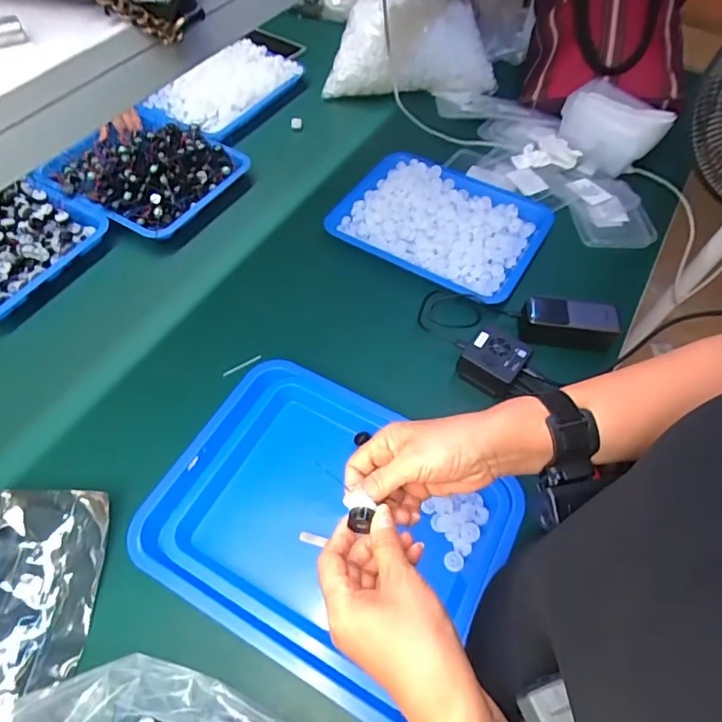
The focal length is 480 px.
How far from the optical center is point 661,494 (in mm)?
246

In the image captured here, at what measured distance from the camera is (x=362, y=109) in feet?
3.35

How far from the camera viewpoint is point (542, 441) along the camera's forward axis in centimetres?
37.1

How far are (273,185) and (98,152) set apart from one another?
0.30 m

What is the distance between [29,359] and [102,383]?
4.34 inches

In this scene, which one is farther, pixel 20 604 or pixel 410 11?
pixel 410 11

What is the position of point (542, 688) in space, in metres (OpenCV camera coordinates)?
(0.093, 0.169, 0.251)

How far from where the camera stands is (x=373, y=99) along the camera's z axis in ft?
3.30

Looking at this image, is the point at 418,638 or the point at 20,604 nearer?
the point at 418,638

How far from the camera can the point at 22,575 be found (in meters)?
0.51

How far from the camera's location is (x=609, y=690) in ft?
0.70

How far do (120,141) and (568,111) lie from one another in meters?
0.79

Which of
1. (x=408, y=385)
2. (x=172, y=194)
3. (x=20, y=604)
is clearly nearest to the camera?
(x=20, y=604)

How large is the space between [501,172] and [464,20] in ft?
1.06

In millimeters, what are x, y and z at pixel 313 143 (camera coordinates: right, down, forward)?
(-99, -448, 1000)

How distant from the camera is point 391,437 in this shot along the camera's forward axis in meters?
0.39

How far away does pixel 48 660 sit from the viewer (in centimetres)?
48.9

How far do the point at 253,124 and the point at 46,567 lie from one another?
787 mm

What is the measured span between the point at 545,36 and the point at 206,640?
4.062ft

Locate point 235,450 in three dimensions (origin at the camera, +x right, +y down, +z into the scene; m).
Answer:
(-0.160, 0.115, 0.614)

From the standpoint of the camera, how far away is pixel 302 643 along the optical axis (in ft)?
1.57

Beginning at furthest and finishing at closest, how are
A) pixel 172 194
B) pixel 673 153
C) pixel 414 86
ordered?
pixel 414 86 → pixel 673 153 → pixel 172 194

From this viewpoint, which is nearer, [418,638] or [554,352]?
[418,638]
